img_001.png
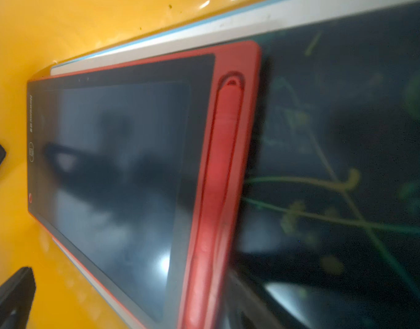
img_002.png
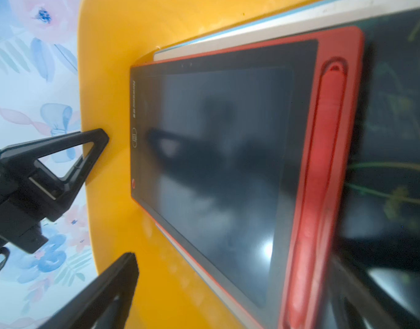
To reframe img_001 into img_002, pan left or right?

left

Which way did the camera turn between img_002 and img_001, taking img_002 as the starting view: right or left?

right

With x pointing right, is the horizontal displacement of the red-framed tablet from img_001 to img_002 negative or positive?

positive

